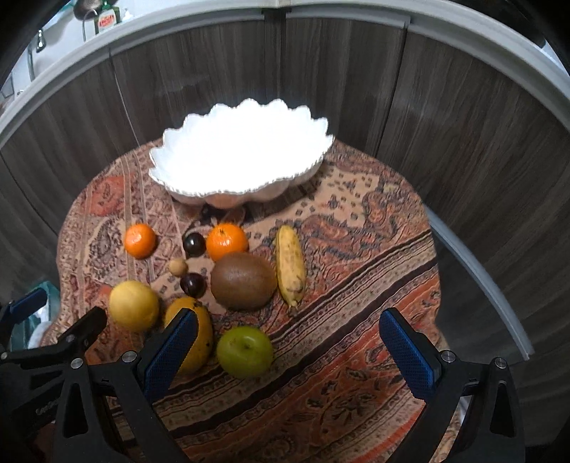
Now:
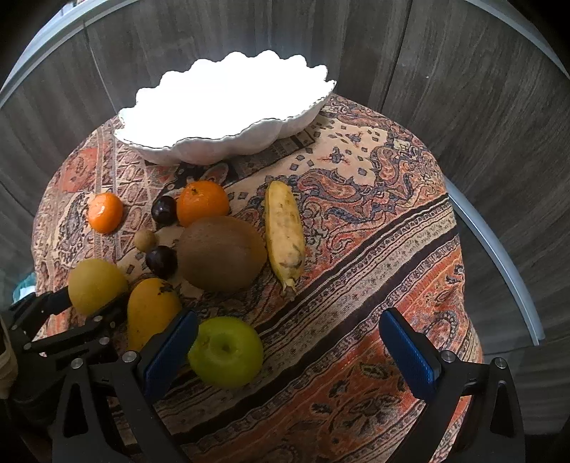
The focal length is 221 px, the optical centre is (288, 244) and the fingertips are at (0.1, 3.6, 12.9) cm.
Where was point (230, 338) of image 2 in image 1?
[249, 341]
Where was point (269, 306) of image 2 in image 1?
[278, 321]
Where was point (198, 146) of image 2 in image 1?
[224, 197]
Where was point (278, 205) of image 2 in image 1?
[286, 245]
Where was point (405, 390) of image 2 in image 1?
[382, 389]
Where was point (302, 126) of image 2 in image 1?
[306, 178]
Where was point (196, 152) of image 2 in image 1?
[222, 200]
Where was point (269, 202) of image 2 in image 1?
[279, 242]
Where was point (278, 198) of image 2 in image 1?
[286, 240]
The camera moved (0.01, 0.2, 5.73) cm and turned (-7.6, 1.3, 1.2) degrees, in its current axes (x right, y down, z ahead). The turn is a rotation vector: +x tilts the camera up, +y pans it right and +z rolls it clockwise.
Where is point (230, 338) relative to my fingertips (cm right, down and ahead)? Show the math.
In image 1: (249, 341)
Lens distortion: small
Corrected for the turn = (249, 341) rotated by (7.6, -1.3, -1.2) degrees = (247, 309)
Disparity in y = 309 − 338 = -29 px
Pixels from centre = 309 − 244 = 65 px
Depth = (focal length × move down − pixels from centre × move ahead) ÷ disparity = (221 × 0.2 − 65 × 5.73) ÷ (-29) = (44.2 − 372.45) ÷ (-29) = -328.25 ÷ (-29) = 11.3 cm
Right of the camera ≈ -3.3 cm
Down from the camera ≈ 5.3 cm
From the fingertips = (right, down, depth) − fingertips = (-3.3, 5.3, 11.3) − (0.1, 3.6, 12.9) = (-3.4, 1.7, -1.6) cm
Would the fingertips close on that exact spot? maybe
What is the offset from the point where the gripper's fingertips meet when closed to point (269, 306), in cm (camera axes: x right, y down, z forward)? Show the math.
In image 1: (278, 321)
Lens distortion: too large to triangulate
Estimated depth ≈ 16.1 cm
Right of the camera ≈ -1.4 cm
Down from the camera ≈ 4.7 cm
From the fingertips = (right, down, depth) − fingertips = (-1.4, 4.7, 16.1) − (0.1, 3.6, 12.9) = (-1.5, 1.1, 3.2) cm
Would the fingertips close on that exact spot? no
